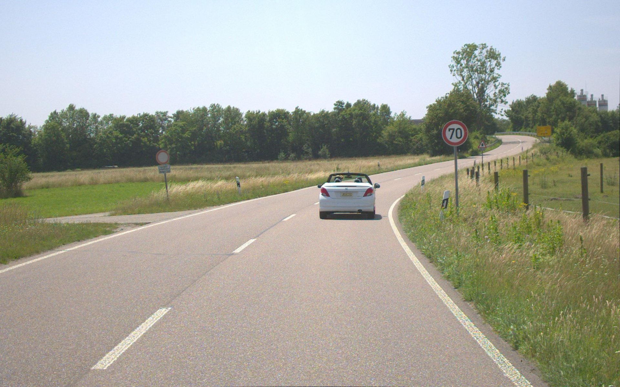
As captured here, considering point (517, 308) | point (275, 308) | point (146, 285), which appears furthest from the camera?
point (146, 285)

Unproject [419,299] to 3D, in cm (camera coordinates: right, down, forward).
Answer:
(136, 132, 1342)

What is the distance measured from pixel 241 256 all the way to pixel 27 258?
3.65 m

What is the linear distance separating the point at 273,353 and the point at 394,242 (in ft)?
45.8

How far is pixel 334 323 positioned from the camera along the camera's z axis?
11.3 metres

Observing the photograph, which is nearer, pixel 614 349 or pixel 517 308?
pixel 614 349

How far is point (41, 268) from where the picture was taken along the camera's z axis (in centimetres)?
1743

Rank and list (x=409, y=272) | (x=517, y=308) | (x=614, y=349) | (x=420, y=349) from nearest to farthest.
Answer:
1. (x=614, y=349)
2. (x=420, y=349)
3. (x=517, y=308)
4. (x=409, y=272)

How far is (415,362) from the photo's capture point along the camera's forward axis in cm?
904

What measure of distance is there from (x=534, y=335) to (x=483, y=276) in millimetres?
3362

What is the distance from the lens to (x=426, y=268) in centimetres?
1745

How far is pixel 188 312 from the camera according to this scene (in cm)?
1207

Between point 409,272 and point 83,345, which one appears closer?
point 83,345

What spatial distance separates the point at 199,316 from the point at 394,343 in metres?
2.56

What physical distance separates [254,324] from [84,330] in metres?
1.69

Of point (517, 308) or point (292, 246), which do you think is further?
point (292, 246)

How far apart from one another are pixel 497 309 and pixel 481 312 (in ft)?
2.33

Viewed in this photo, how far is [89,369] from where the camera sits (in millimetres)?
8642

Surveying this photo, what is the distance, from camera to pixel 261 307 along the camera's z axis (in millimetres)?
12509

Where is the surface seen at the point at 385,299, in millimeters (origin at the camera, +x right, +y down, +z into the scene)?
(936, 1316, 13354)

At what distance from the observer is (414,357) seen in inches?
362

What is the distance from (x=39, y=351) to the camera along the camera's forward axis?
948 cm

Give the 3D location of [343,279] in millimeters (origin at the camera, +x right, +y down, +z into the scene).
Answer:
(497, 1261, 15613)
